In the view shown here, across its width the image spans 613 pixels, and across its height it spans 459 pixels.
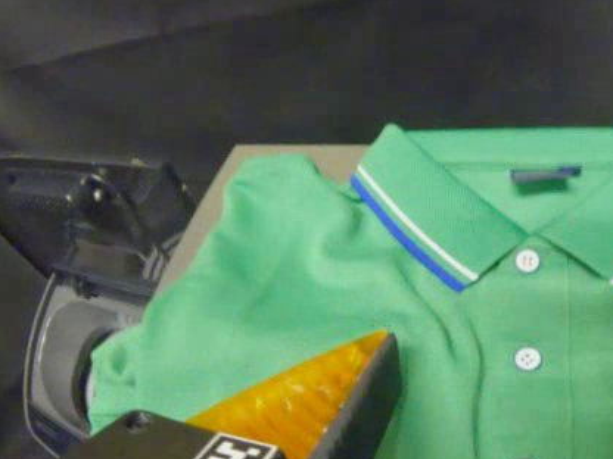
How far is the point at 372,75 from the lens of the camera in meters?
0.584

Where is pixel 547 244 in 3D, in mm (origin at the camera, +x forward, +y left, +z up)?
(162, -89, -8)

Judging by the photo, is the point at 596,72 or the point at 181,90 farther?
the point at 181,90

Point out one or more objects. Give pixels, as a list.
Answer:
- green polo shirt (516, 312)
- table (248, 153)

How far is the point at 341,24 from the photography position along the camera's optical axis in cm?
52.9

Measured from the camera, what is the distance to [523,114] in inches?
22.49

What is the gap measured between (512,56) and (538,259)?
0.460m

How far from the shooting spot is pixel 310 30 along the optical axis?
21.44 inches

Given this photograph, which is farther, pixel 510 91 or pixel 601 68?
pixel 510 91

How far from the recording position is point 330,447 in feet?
0.323

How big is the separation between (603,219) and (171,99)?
66.9 centimetres

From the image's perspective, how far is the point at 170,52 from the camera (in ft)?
2.030

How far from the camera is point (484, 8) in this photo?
1.518 ft

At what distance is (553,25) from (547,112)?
14.9 cm

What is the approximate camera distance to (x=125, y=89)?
699 millimetres

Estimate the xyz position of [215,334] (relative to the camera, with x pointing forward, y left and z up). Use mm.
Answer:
(189, 41, -49)

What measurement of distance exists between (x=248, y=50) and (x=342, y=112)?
168mm
